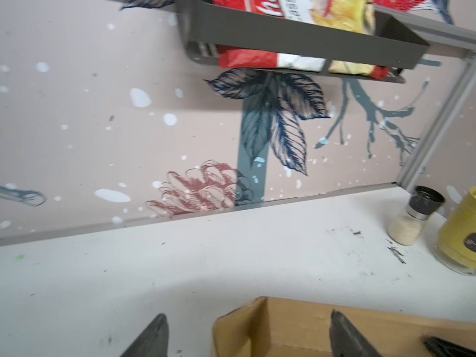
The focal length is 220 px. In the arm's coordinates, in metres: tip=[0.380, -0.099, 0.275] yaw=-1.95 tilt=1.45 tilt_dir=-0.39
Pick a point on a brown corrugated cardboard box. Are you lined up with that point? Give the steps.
Brown corrugated cardboard box: pixel (290, 353)
Where the gripper would land if lowered straight down: below the image
Error right in the image ≈ 0.053 m
Error up in the image ≈ 0.038 m
Image right, in the arm's axes = (cos(yaw), sin(yaw)) = (cos(-1.95), sin(-1.95)) = (-0.370, -0.929)
Image up, in the arm's axes = (-sin(yaw), cos(yaw)) = (0.929, -0.370)
Move = error right × image right + error up × image up = 0.053 × (-0.370, -0.929) + 0.038 × (0.929, -0.370) = (0.016, -0.063) m
Goal = tip + move = (0.380, -0.099) + (0.016, -0.063) = (0.396, -0.162) m
Distance to move = √(0.016² + (-0.063)²) = 0.065 m
Lined up (within 0.02 m)? 0.065 ≥ 0.02, so no
